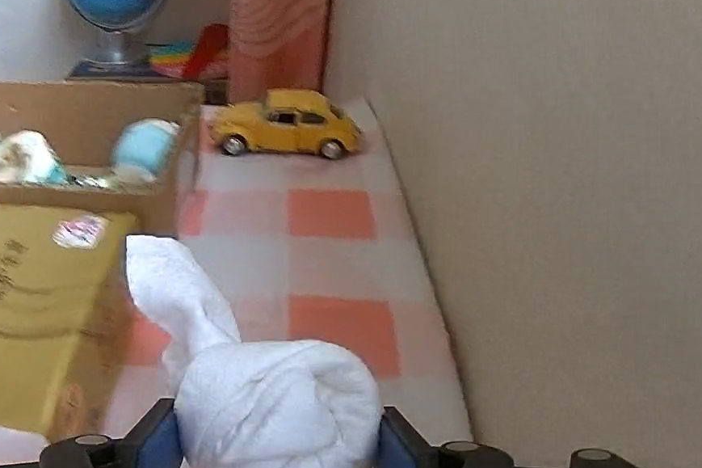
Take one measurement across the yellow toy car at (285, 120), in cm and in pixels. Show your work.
Physical size ≈ 5.0 cm
Endpoints: (284, 152), (286, 89)
Size in pixels = √((286 - 284)² + (152 - 89)²) = 63 px
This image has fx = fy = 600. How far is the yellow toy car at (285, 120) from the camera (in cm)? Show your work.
Distance = focal length × physical size / size in pixels = 600 × 5.0 / 63 = 47.6 cm
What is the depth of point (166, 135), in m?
0.368
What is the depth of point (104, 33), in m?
1.122
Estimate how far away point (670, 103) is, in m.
0.141
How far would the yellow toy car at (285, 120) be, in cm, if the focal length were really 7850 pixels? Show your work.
Distance = focal length × physical size / size in pixels = 7850 × 5.0 / 63 = 623.0 cm
